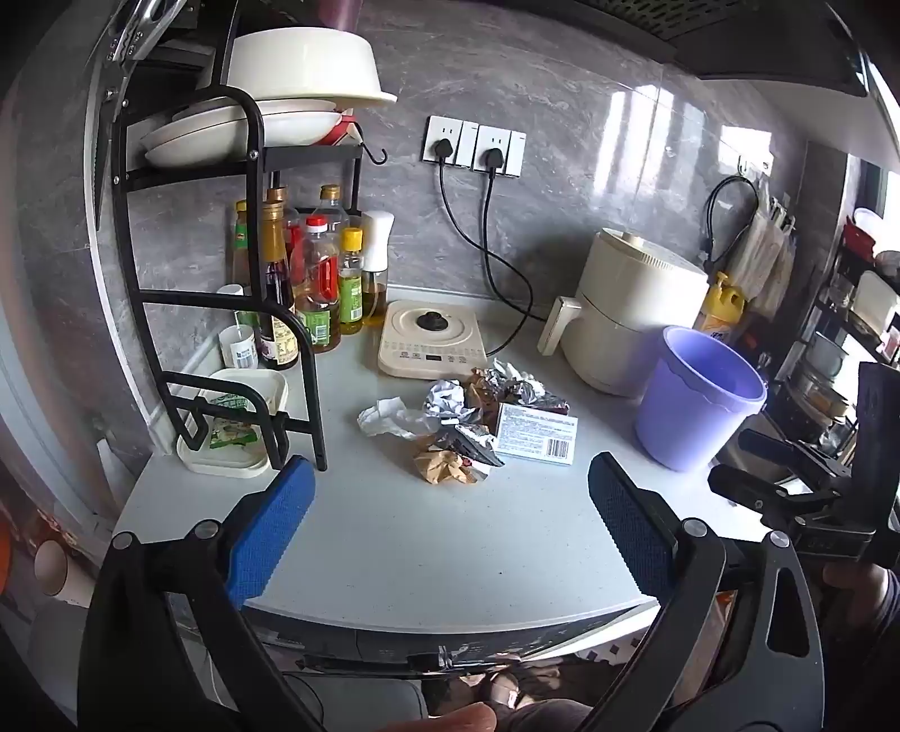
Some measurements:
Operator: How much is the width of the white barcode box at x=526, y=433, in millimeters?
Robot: 62 mm
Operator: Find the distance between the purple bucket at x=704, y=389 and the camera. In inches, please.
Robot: 13.5 in
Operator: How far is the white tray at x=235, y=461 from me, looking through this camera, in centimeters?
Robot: 32.4 cm
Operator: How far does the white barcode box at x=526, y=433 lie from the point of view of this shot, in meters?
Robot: 0.422 m
